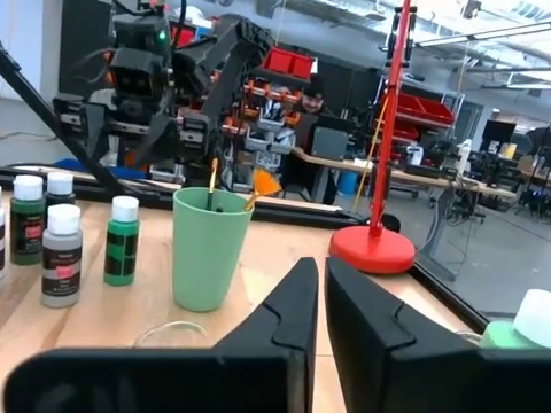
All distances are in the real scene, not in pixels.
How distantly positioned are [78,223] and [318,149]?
202.6 cm

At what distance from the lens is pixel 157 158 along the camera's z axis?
1.455 ft

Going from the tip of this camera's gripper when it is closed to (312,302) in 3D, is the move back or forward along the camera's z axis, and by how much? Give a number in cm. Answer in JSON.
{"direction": "back", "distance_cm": 3.3}

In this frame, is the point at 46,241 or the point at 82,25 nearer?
the point at 46,241

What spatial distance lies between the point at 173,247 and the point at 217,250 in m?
0.054

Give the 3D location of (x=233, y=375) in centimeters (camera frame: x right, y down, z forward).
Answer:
(-0.4, 1.6, 3.5)

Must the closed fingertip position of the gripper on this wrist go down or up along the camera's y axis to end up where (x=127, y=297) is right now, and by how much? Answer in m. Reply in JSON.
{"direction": "down", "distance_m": 0.080}

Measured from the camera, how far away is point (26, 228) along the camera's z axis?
16.30 inches

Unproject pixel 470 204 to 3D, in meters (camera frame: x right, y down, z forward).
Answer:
(1.856, -0.016, 3.511)

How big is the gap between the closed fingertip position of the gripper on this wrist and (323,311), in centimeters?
36.9

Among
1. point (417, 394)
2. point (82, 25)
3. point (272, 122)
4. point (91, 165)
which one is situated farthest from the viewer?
point (82, 25)

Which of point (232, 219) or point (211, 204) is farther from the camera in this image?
point (211, 204)

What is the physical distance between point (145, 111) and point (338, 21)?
4.981 m

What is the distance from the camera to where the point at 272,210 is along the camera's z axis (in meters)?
0.755

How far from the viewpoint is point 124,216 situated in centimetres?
40.3

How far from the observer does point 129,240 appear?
41.1 cm

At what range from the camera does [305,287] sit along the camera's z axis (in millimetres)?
83

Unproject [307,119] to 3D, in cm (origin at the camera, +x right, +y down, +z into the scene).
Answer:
(19.7, -53.5, 231.2)

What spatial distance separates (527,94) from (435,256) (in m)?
3.452

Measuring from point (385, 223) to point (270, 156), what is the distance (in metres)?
1.602

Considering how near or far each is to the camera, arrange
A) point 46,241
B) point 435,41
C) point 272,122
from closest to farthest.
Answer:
point 46,241 → point 272,122 → point 435,41

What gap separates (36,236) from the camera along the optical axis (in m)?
0.423

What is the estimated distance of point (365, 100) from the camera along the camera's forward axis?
4.766 meters

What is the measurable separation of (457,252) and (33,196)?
11.423ft

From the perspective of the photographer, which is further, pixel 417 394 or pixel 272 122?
pixel 272 122

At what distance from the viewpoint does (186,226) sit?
374 mm

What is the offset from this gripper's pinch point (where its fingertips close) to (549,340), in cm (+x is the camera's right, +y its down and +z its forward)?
(13.1, 5.1, 8.2)
